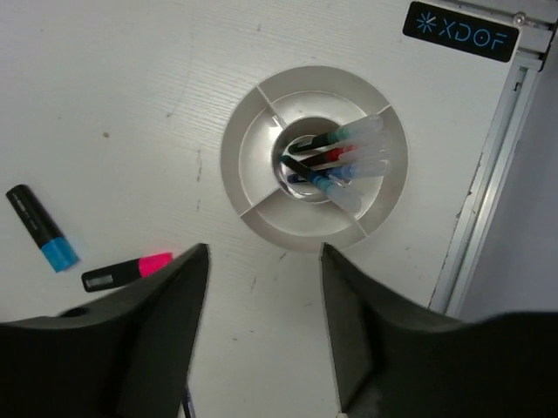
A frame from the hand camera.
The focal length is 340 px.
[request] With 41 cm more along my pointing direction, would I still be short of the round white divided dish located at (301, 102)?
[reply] no
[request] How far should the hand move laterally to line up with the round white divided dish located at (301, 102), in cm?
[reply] right 2.4 cm
